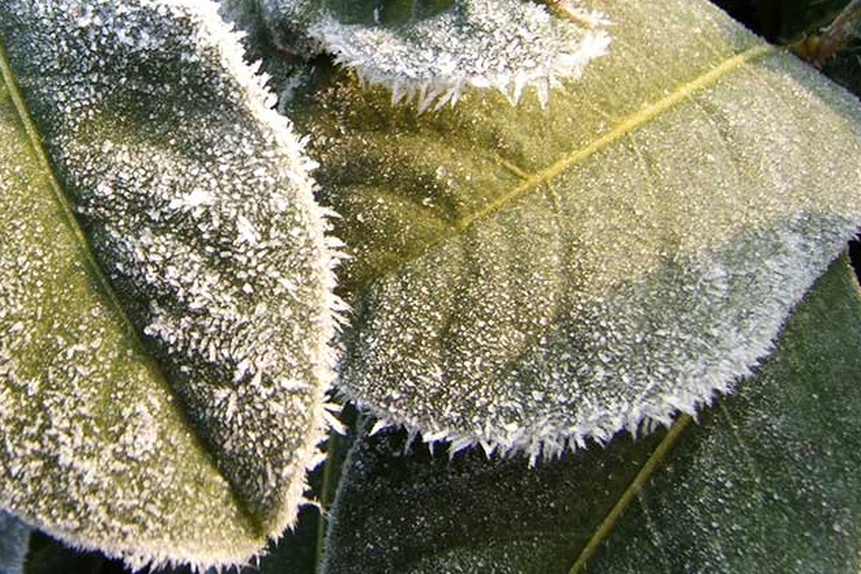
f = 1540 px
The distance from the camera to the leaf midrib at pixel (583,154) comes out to 6.8 inches.
